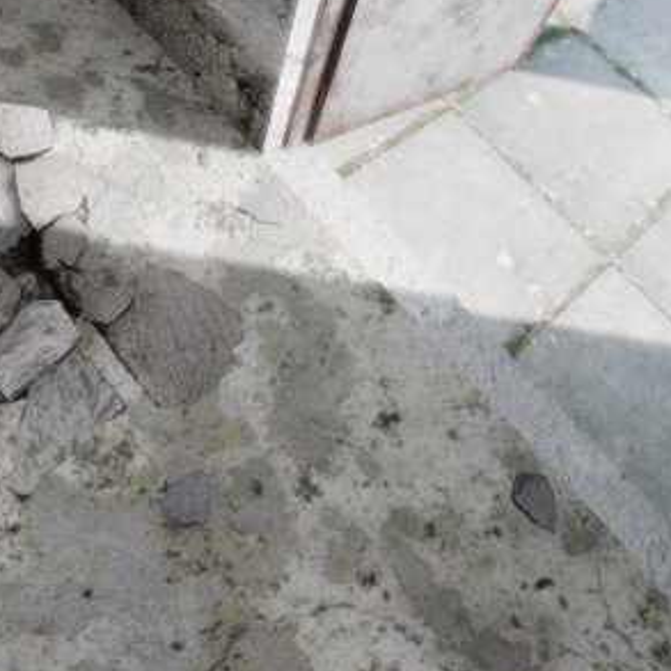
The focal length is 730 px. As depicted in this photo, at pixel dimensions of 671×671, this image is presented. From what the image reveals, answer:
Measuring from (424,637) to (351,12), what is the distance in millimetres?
1951

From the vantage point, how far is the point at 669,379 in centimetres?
299

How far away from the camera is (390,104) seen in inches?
117

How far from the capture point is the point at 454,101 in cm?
330

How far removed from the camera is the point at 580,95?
3514 mm

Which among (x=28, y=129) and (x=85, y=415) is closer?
(x=85, y=415)

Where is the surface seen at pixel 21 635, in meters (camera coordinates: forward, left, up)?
(2.08, 0.84, -0.79)

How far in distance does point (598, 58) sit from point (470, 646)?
9.47ft

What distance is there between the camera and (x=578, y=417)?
2.82m

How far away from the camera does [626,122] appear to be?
351 cm

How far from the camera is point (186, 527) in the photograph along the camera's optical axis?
224 cm

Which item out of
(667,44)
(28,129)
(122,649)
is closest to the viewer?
(122,649)

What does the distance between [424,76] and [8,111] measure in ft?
5.25

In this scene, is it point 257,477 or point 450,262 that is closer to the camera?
point 257,477

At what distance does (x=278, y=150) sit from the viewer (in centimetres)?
286

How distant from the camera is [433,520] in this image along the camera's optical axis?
2444mm

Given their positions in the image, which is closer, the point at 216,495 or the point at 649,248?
the point at 216,495

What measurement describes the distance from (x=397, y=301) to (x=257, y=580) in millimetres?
1068

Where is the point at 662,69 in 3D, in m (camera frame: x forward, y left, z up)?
(3.73, -1.74, 1.42)

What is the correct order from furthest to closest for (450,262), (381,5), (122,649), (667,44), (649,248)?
(667,44) > (649,248) > (450,262) > (381,5) > (122,649)

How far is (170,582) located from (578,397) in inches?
63.9

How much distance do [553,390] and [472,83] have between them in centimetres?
143

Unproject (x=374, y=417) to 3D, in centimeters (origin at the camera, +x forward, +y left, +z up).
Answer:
(253, -13, -27)
